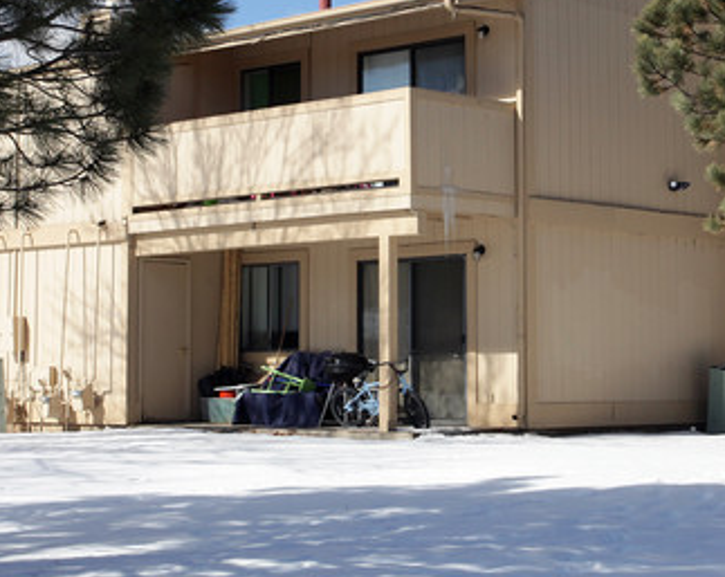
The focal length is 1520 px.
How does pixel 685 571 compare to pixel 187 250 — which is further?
pixel 187 250

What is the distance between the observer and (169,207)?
2043 cm

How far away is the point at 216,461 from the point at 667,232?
8.50m

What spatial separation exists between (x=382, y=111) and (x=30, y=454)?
18.5 feet

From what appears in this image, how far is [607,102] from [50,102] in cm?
1167

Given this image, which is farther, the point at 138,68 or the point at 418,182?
the point at 418,182

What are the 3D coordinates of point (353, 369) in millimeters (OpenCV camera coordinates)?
(-111, 1005, 19145)

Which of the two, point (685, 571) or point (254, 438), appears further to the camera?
point (254, 438)

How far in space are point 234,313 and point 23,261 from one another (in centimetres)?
324

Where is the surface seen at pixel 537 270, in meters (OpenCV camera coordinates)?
(2.19, -0.23, 19.01)

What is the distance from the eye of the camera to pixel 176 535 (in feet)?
33.5

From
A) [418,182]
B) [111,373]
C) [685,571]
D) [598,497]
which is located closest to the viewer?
[685,571]

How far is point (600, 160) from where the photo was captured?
65.3 feet

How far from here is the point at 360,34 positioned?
2074cm

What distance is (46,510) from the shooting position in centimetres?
1159

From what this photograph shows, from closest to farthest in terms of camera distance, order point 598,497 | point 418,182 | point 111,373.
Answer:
point 598,497
point 418,182
point 111,373

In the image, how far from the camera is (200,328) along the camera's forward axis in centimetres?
2178

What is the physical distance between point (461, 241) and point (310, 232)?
2.06 meters

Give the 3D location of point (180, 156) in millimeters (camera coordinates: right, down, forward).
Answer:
(-2418, -1762, 20213)

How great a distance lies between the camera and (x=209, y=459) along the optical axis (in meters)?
15.0

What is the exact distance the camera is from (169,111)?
21.9m

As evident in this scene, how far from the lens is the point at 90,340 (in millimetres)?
21323

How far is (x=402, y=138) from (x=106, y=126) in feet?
26.3
